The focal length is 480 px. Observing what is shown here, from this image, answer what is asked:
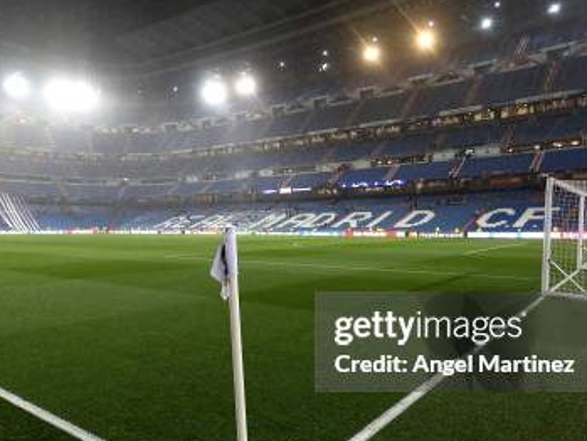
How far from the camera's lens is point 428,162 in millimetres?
53135

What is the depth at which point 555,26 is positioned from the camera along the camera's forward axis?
175 ft

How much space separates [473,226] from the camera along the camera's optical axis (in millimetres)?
43083

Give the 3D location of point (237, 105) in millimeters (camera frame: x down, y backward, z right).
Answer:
(-17938, -74835, -8989)

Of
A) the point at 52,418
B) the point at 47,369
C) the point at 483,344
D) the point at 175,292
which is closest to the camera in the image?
the point at 52,418

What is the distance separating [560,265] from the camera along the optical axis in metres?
17.2

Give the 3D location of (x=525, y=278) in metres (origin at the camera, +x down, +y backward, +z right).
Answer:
(1.46, -12.93, 5.63)

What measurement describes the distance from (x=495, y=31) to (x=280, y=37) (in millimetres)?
23262

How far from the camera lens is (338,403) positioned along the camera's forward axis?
4223 millimetres

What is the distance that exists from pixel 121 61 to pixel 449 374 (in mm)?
69340

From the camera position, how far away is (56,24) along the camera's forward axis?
4545 centimetres

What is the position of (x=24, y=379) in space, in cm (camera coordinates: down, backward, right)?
(158, -441, -268)

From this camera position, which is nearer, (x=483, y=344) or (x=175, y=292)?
(x=483, y=344)

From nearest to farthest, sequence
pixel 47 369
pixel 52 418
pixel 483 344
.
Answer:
pixel 52 418
pixel 47 369
pixel 483 344

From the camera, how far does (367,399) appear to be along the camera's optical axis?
14.3ft

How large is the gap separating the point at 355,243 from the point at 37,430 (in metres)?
26.4

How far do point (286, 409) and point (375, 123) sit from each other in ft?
189

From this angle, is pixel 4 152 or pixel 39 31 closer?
pixel 39 31

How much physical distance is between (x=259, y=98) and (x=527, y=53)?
35025 mm

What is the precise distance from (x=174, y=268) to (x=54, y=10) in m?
39.2

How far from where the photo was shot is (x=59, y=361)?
5.04 metres

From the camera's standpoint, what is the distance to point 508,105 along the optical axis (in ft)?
168
